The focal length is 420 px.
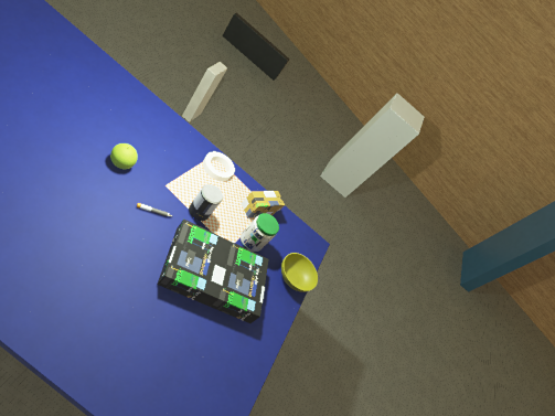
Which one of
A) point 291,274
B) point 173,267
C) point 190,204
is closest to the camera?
point 173,267

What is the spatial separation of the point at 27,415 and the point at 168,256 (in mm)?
873

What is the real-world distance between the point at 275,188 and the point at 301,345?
109.7 cm

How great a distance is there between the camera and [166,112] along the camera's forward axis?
1.53m

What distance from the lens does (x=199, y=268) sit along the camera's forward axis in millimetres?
1155

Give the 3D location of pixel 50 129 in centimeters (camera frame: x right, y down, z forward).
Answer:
(-68.1, -23.5, 120.6)

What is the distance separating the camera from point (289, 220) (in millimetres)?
1574

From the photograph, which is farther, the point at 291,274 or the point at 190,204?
the point at 291,274

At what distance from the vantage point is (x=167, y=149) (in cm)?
142.7

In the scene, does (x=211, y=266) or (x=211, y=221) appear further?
(x=211, y=221)

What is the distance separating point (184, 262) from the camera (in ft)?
3.74

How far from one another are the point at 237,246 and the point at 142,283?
12.32 inches

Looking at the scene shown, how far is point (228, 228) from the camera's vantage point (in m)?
1.38

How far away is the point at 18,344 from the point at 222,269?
53.9 cm

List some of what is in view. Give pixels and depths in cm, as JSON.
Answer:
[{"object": "can", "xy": [205, 202], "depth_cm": 125.6}, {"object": "jar", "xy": [259, 232], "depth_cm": 130.8}, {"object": "bowl", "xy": [299, 273], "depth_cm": 144.0}]

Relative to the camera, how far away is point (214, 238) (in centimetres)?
124.6

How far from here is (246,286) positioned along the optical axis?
1.21 metres

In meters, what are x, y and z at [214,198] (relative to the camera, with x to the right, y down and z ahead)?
(-0.194, -0.030, 1.266)
